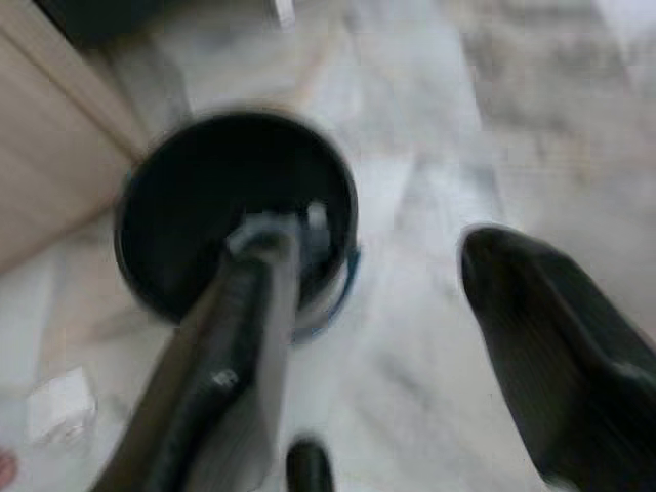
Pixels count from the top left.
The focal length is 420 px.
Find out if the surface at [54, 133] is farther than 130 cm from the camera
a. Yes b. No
b.

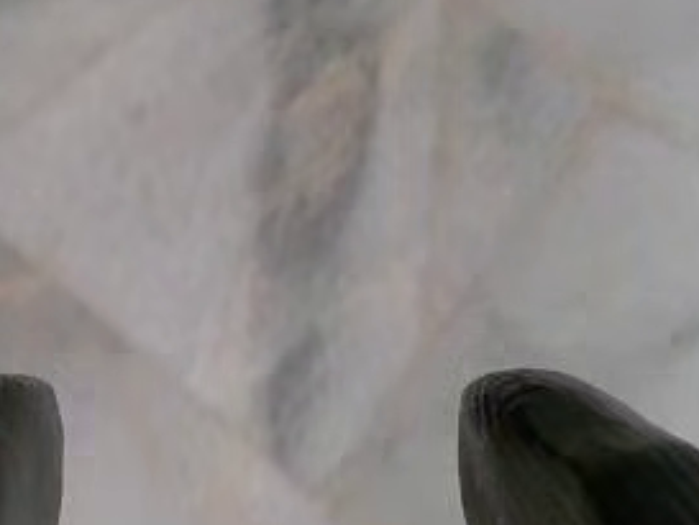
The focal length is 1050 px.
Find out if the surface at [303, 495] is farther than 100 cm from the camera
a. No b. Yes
a.

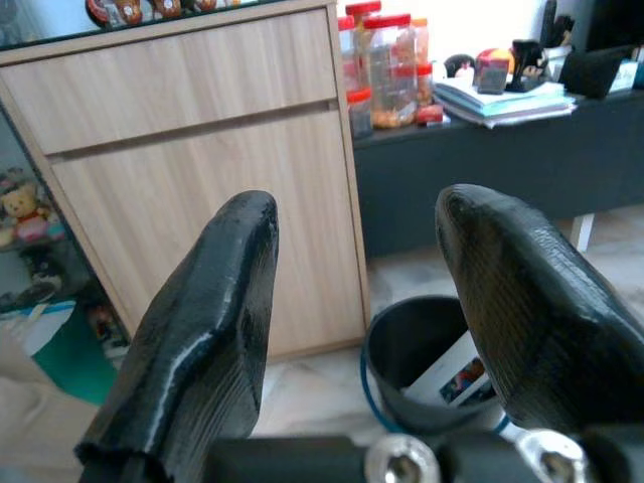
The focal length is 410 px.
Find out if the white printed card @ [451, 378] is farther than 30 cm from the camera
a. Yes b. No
a.

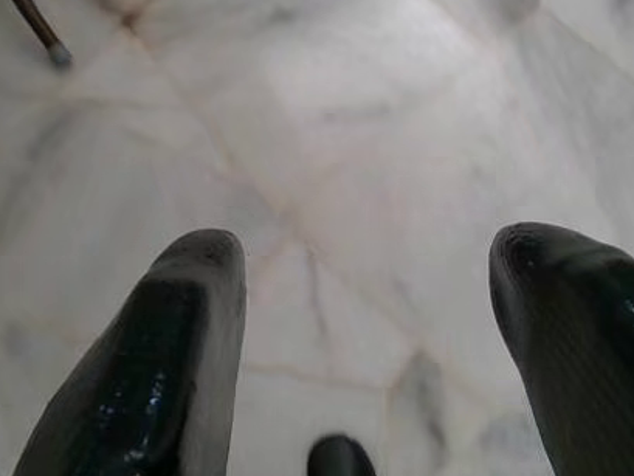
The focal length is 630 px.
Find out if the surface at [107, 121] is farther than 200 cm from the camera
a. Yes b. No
b.

